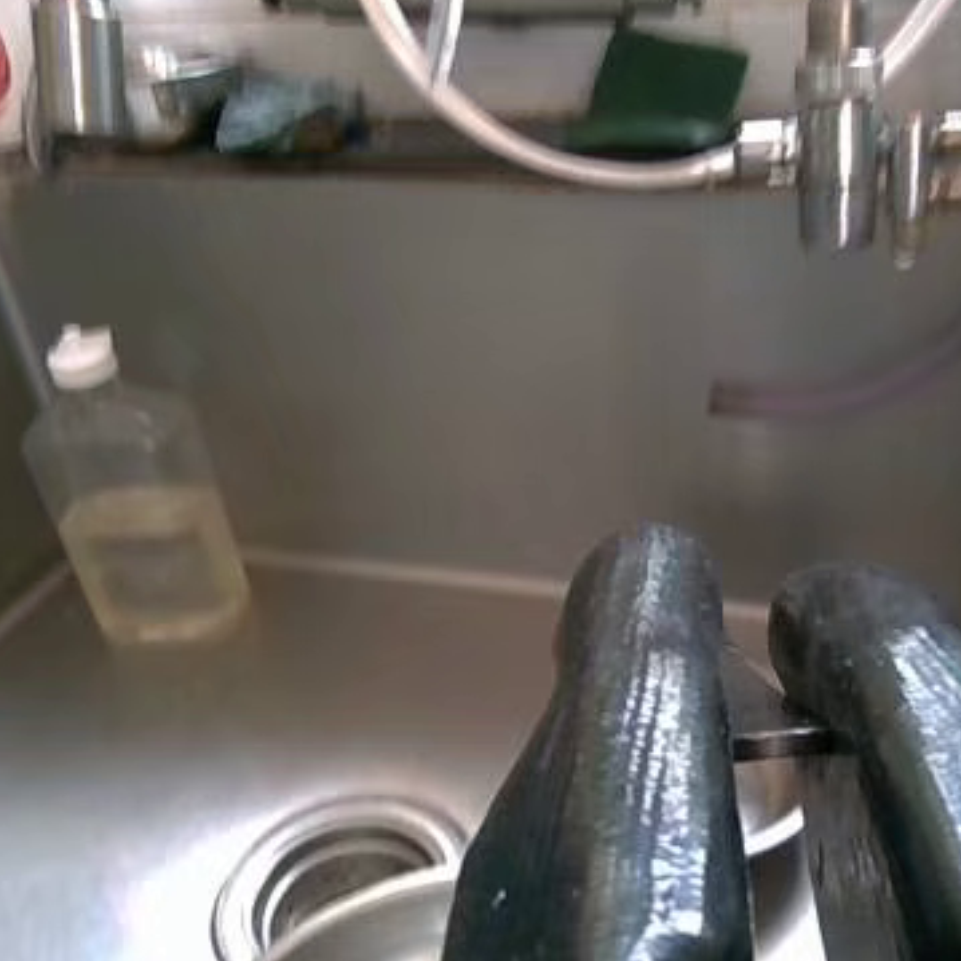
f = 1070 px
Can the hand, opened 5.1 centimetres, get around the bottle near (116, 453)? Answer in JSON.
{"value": false}

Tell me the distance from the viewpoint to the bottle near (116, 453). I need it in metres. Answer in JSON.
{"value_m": 0.51}

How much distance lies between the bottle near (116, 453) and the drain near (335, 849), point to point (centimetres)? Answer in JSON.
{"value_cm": 22}

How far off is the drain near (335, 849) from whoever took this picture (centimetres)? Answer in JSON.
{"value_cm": 46}

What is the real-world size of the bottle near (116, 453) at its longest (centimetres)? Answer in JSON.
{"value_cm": 17}

